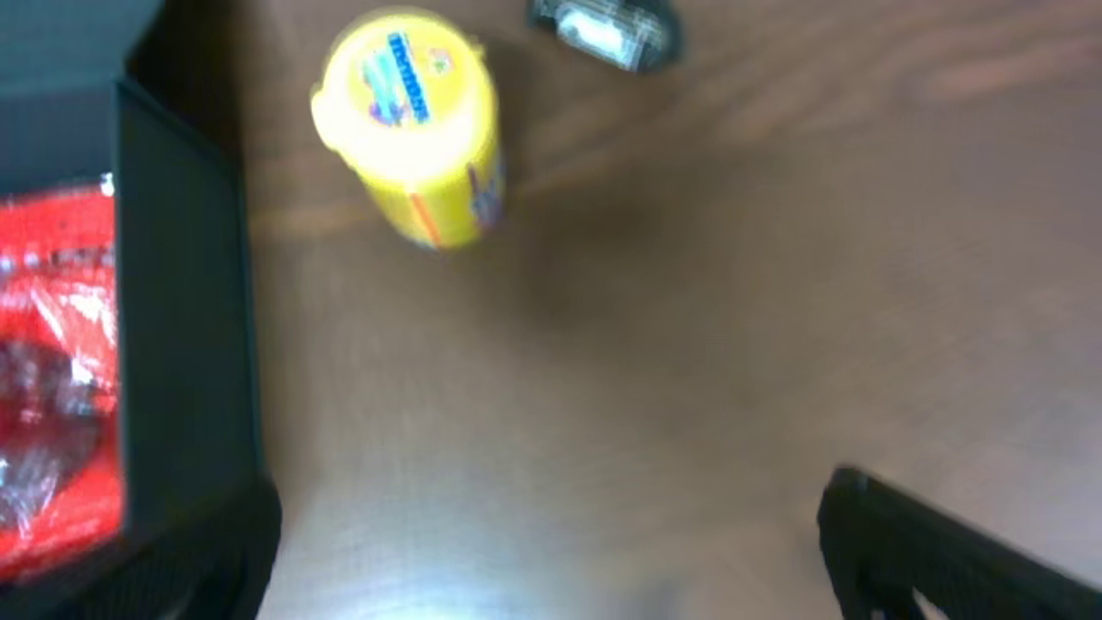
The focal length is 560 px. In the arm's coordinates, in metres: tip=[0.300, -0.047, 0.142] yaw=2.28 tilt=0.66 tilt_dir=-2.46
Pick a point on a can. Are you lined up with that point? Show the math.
Can: pixel (403, 102)
Where the gripper would land, going straight down: (539, 466)
Error right in the picture ≈ -0.043 m
Error up in the picture ≈ 0.112 m
Picture right, in the arm's axes = (cos(yaw), sin(yaw)) = (cos(2.28), sin(2.28)) = (-0.651, 0.759)
Picture up, in the arm's axes = (-sin(yaw), cos(yaw)) = (-0.759, -0.651)
Move = error right × picture right + error up × picture up = -0.043 × (-0.651, 0.759) + 0.112 × (-0.759, -0.651) = (-0.057, -0.106) m
New position = tip + move = (0.300, -0.047) + (-0.057, -0.106) = (0.243, -0.153) m
Distance to move = √((-0.057)² + (-0.106)²) = 0.120 m
Lined up (within 0.02 m)? 0.120 ≥ 0.02, so no
